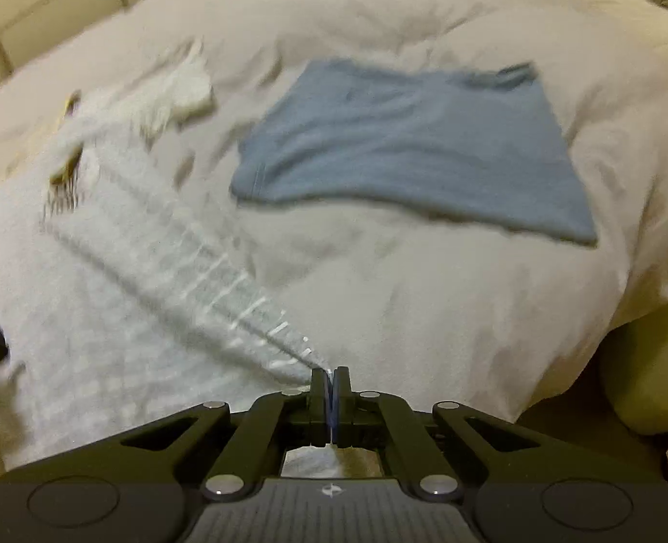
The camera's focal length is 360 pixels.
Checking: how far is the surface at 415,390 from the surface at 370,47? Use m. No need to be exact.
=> 0.38 meters
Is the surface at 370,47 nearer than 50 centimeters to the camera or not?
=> yes
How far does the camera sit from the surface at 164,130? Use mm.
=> 317 millimeters
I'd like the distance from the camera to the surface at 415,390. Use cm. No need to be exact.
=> 17 centimeters
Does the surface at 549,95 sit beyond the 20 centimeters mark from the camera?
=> yes
